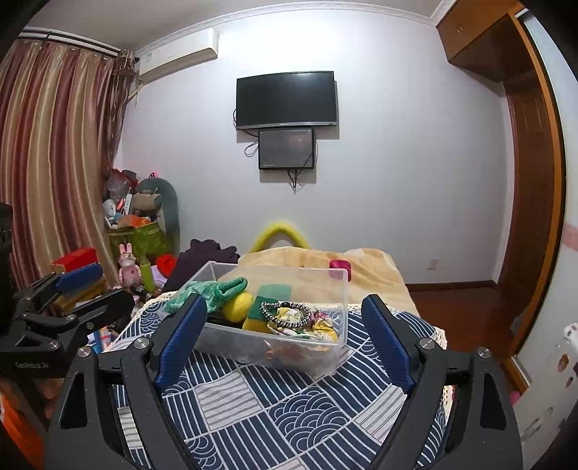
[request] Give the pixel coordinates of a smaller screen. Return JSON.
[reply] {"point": [286, 149]}
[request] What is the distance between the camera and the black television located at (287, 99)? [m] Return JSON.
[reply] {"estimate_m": 1.35}
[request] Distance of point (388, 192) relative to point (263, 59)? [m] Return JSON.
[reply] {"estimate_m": 1.42}
